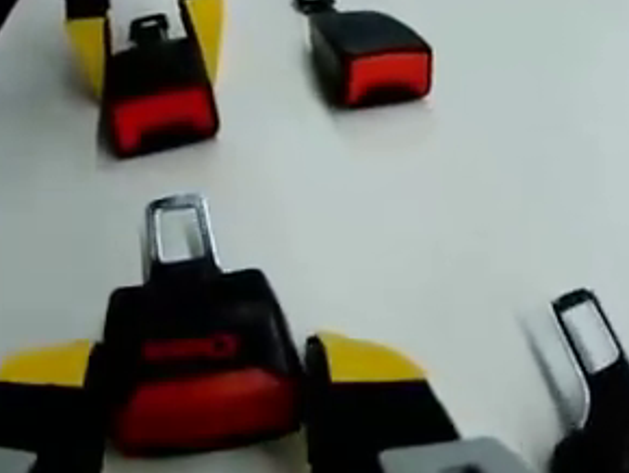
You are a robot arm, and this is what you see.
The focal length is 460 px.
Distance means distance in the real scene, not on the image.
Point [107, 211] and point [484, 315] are 15 cm apart.
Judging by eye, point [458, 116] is 22 cm from the camera.
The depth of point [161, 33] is 27 cm.
